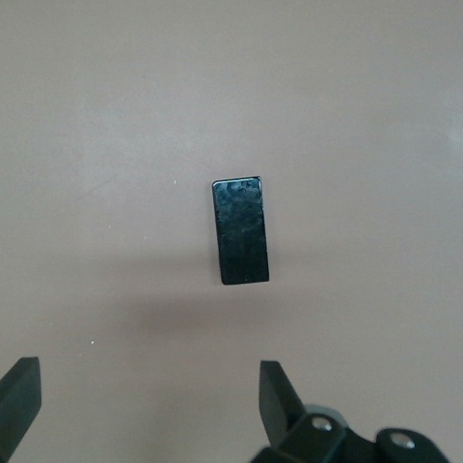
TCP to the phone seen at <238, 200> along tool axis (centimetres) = 39.4
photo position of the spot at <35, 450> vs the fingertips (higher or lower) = lower
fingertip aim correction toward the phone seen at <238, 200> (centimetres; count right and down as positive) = 10.4, -6.3
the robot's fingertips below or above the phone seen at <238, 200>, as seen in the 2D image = below
